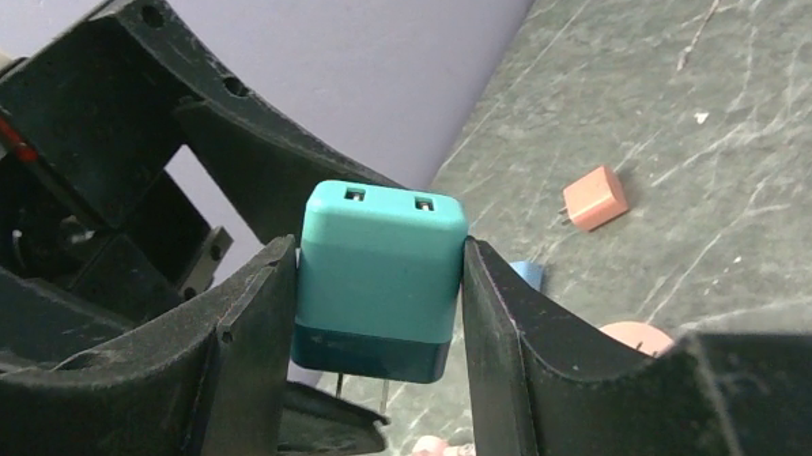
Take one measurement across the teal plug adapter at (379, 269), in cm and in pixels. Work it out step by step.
True size ~ 4.9 cm
Endpoints: (365, 376), (390, 188)
Size in the image = sqrt((390 - 365)**2 + (376 - 188)**2) = 190 px
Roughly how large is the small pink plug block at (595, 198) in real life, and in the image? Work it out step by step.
True size ~ 4.9 cm
Endpoints: (568, 213), (620, 185)
Size in the image = sqrt((620 - 568)**2 + (213 - 185)**2) = 59 px
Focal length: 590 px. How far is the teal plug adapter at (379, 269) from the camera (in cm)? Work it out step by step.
Depth = focal length * true size / size in the image = 590 * 4.9 / 190 = 15.2 cm
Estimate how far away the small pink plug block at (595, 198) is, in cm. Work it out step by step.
Depth = focal length * true size / size in the image = 590 * 4.9 / 59 = 49.0 cm
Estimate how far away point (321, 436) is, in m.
0.145
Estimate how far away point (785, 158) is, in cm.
41.3
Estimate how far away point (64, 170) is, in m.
0.161
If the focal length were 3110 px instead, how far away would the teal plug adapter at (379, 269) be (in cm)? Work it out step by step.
Depth = focal length * true size / size in the image = 3110 * 4.9 / 190 = 80.2 cm
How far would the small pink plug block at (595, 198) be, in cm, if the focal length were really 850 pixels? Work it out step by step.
Depth = focal length * true size / size in the image = 850 * 4.9 / 59 = 70.6 cm
